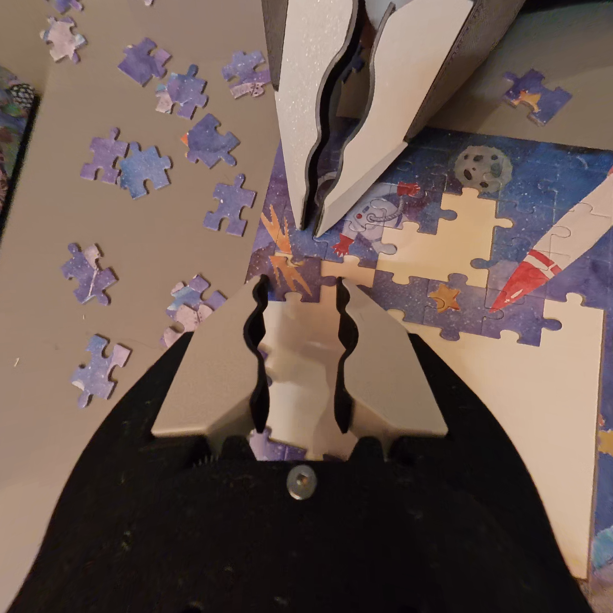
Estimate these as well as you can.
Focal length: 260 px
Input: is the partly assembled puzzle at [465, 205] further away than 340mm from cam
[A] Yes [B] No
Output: B
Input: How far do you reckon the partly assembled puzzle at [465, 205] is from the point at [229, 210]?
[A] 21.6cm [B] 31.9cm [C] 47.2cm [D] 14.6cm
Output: D
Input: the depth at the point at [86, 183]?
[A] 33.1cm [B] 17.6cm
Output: B
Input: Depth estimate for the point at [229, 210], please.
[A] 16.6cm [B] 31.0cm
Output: A
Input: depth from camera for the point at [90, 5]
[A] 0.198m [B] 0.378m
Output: A
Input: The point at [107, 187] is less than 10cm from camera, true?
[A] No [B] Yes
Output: A
